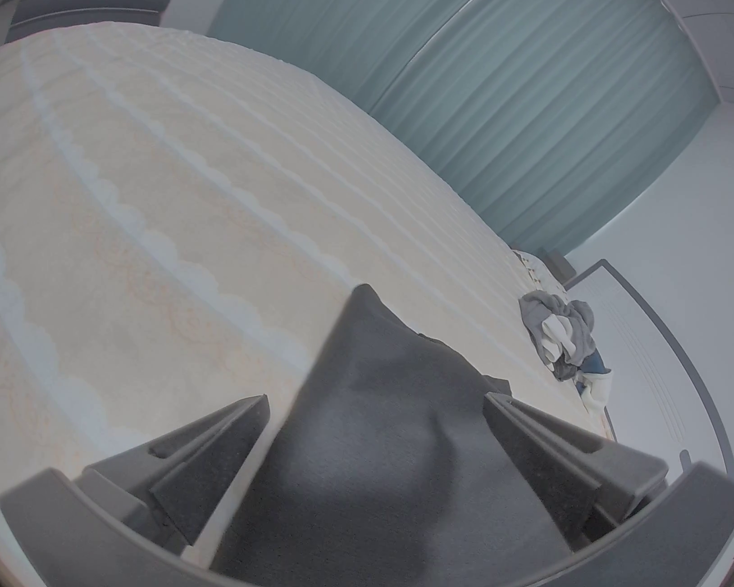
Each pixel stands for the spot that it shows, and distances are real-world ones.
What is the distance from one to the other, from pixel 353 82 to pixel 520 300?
153.4 centimetres

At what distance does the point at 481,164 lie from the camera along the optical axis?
4.123 ft

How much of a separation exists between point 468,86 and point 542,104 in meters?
0.470

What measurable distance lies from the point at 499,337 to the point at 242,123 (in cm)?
43.1

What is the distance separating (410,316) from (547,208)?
1728mm

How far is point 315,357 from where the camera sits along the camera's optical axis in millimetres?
123

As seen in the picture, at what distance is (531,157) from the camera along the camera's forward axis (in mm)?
1134

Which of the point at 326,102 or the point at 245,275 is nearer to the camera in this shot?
the point at 245,275

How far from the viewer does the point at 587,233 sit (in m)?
1.274

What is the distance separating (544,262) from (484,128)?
1026 mm

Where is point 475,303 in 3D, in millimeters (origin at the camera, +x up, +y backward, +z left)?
(-16, -316, -155)

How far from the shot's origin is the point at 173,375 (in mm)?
76

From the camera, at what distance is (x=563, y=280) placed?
1261 millimetres

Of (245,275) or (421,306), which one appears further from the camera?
(421,306)

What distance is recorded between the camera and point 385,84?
1.106 metres

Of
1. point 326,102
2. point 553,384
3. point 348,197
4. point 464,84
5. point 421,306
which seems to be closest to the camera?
point 421,306

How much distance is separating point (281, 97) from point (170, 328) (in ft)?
1.569

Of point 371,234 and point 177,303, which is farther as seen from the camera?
point 371,234

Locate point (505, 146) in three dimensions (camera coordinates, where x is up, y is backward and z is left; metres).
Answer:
(0.905, -1.149, -0.850)

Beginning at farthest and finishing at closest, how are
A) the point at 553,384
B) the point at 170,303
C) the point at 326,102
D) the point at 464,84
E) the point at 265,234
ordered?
the point at 464,84 → the point at 326,102 → the point at 553,384 → the point at 265,234 → the point at 170,303

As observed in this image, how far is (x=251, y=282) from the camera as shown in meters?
0.124

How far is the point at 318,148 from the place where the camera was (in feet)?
0.959

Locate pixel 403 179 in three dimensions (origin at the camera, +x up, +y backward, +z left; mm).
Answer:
(255, -487, -80)
